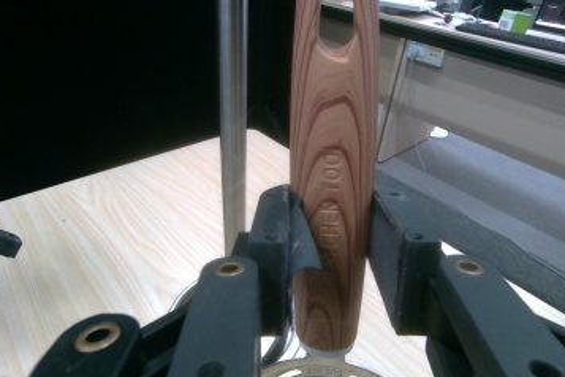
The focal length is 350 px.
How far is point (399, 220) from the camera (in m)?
0.081
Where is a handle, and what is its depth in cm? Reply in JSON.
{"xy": [334, 73], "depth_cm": 8.6}
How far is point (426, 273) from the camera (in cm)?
7.5
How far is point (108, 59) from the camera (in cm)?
85.2
